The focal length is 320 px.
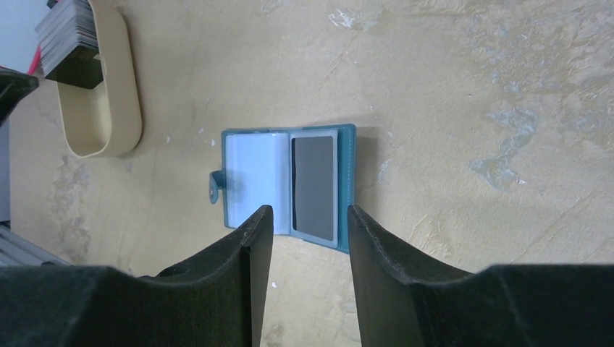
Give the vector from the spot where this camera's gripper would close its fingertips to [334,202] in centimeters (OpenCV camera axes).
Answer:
(1.9, 0.4, 9.9)

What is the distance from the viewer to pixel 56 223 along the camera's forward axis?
0.505m

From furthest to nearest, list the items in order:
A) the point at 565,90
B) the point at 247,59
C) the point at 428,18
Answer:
1. the point at 247,59
2. the point at 428,18
3. the point at 565,90

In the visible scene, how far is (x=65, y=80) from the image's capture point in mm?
389

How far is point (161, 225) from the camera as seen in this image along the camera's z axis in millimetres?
392

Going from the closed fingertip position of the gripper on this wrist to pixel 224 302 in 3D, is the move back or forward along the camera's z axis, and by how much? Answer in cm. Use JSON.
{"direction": "back", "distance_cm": 8.4}

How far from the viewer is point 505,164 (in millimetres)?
223

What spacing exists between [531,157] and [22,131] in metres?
0.723

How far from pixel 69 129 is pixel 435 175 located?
1.404 feet

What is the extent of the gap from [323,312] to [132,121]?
1.005 ft

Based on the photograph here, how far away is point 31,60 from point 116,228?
283 mm

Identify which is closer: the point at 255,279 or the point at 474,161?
the point at 255,279

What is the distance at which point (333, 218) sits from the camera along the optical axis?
0.250m

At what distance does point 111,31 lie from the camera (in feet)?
1.193

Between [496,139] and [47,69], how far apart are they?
1.591 ft

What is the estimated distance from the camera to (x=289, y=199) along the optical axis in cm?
29.2

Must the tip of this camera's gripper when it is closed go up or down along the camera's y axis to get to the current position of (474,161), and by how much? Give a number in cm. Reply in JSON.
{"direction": "up", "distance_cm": 2.8}

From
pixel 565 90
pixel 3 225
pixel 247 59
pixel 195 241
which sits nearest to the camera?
pixel 565 90

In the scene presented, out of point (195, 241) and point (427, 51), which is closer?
point (427, 51)

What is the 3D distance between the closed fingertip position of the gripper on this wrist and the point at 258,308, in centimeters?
5.5

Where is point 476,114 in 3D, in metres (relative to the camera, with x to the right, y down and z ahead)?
(0.119, -0.047, 0.229)

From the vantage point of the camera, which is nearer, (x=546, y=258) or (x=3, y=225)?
(x=546, y=258)

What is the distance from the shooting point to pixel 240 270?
81 mm

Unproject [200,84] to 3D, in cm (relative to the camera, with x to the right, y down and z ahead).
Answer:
(-12.4, -10.4, 34.4)

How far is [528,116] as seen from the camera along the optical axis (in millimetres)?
214

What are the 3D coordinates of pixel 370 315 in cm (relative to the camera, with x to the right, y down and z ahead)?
(1.6, 3.9, 8.9)

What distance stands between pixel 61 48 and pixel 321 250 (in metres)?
0.372
